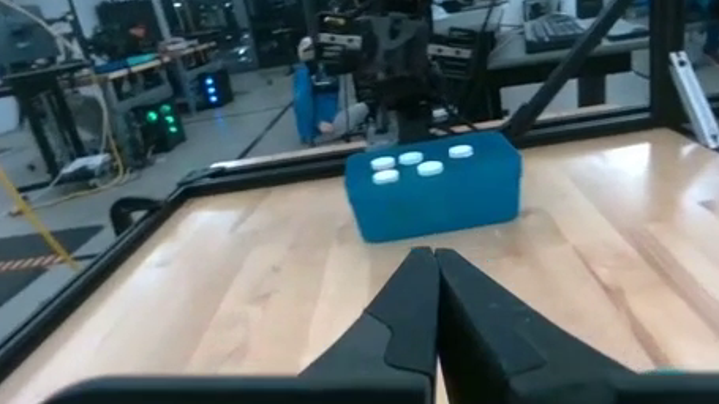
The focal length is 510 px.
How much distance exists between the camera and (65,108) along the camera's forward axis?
417.2 centimetres

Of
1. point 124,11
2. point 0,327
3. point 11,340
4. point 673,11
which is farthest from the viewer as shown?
point 124,11

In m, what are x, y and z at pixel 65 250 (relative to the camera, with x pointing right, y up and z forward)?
(-1.710, -0.278, 3.086)

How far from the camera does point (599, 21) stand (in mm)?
663

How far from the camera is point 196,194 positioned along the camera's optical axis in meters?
0.79

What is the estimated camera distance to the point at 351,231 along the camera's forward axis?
57.7 cm

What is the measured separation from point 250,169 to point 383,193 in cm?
37.8

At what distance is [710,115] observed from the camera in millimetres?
622

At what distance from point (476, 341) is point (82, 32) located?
5242 millimetres

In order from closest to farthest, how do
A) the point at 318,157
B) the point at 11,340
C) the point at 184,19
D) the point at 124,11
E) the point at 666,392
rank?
the point at 666,392 → the point at 11,340 → the point at 318,157 → the point at 124,11 → the point at 184,19

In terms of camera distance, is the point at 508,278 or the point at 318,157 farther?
the point at 318,157

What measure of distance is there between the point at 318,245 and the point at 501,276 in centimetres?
21.1

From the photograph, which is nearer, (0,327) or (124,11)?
(0,327)

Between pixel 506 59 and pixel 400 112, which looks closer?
pixel 400 112

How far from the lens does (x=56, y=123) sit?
165.36 inches

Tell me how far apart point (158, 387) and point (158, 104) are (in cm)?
520.8

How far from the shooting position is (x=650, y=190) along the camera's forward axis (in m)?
0.53

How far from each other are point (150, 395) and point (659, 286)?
42.2cm

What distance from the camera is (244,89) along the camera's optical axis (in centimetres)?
550.1

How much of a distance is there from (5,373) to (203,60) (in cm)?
528.1

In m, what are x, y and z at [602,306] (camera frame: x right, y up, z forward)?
(0.180, -0.078, 0.369)

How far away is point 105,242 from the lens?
3079 millimetres

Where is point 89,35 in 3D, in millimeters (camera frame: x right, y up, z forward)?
(-2436, 1512, 4699)
